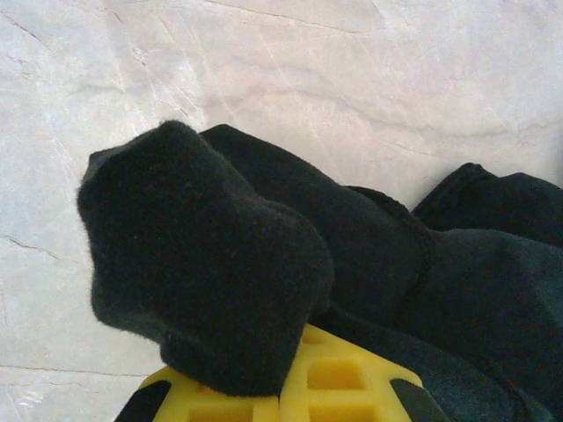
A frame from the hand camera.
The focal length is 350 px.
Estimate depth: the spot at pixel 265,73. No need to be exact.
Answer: Depth: 0.19 m.
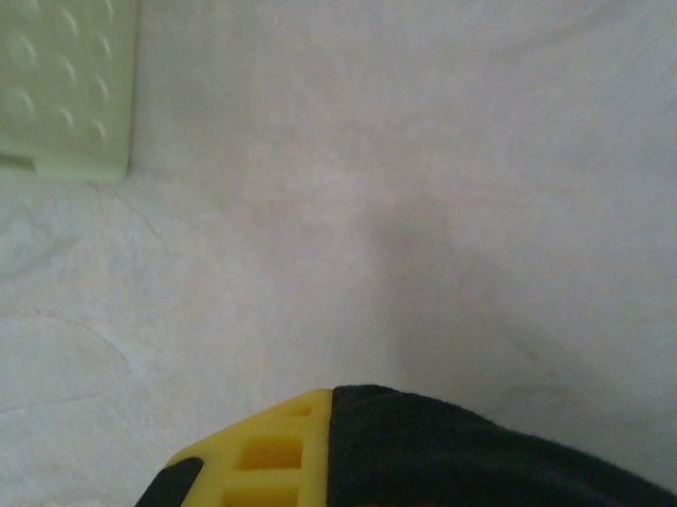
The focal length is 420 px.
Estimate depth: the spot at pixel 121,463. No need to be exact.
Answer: Depth: 0.18 m.
